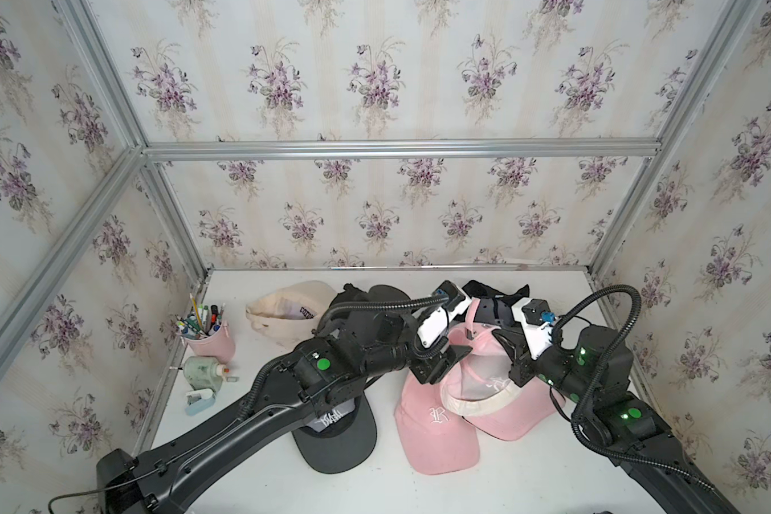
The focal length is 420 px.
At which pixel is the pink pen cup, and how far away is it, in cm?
(203, 329), 99.0 cm
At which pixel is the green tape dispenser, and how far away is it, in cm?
(203, 373), 92.5 cm
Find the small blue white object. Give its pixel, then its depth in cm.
(196, 401), 94.5 cm
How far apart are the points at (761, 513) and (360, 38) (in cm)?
116.8
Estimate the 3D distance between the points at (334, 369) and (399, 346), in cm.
11.2
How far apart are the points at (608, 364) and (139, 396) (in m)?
0.98
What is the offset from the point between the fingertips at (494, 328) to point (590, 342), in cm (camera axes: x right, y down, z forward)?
8.1, 1.0, -18.3
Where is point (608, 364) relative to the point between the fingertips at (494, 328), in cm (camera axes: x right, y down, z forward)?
9.4, 3.8, -20.4
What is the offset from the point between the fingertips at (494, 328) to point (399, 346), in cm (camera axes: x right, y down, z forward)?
-17.5, 1.5, -18.3
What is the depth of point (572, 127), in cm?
97.3
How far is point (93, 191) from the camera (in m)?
0.82
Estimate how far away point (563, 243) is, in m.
1.23
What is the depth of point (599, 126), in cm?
95.9
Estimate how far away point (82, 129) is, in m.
0.80
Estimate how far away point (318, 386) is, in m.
0.46
